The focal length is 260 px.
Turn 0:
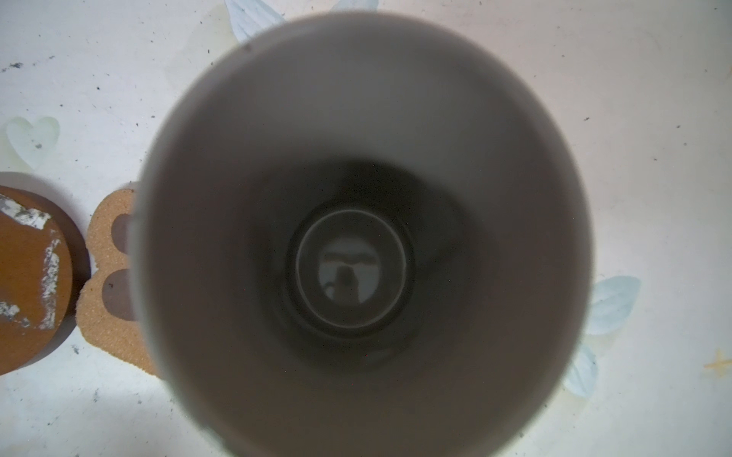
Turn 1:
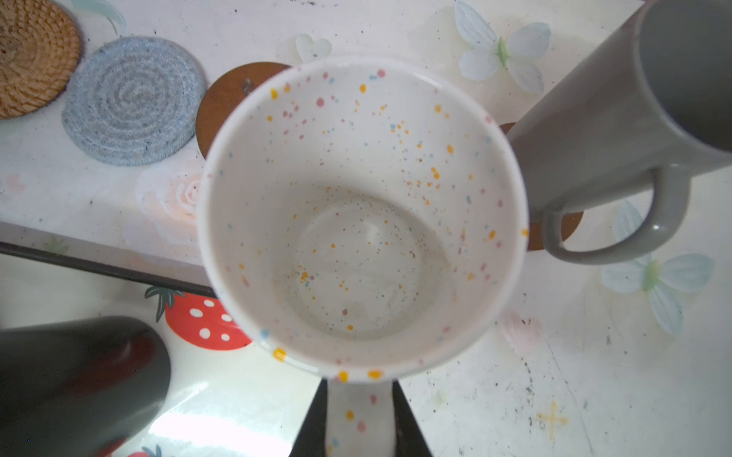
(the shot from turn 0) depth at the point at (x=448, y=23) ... 18 cm
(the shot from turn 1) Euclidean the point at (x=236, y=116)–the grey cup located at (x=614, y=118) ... 16 cm
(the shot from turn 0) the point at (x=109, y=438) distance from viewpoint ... 16 cm
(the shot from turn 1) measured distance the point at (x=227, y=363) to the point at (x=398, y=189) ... 17 cm
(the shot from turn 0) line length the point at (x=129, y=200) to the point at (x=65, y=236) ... 4 cm
